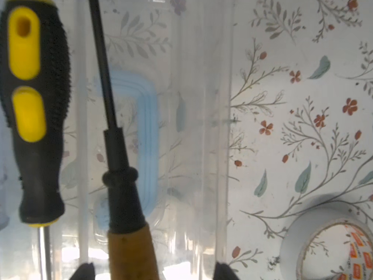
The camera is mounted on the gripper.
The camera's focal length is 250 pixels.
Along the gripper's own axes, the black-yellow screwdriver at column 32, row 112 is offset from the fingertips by 4 cm to the left, 5 cm up and 2 cm forward.
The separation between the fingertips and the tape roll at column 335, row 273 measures 28 cm.
